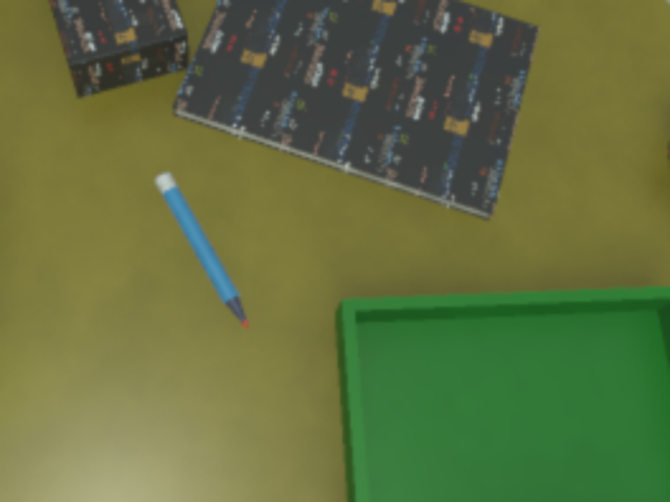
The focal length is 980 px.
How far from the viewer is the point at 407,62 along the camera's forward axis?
0.663 metres

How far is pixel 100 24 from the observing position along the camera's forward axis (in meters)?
0.603

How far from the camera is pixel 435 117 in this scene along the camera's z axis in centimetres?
65.3

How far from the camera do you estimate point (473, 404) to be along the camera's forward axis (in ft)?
2.000
